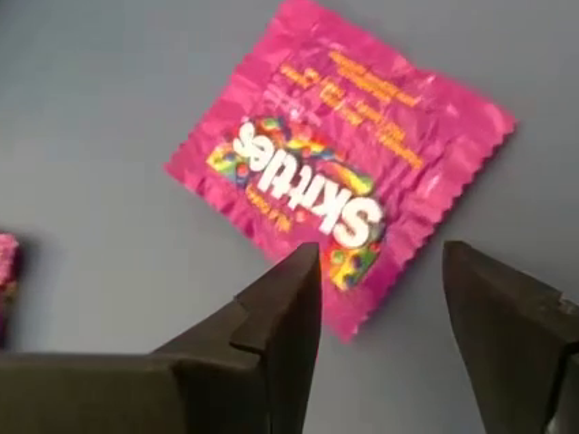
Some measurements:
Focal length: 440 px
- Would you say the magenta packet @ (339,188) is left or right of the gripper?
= left
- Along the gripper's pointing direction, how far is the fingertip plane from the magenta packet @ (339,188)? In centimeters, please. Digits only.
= 2.0
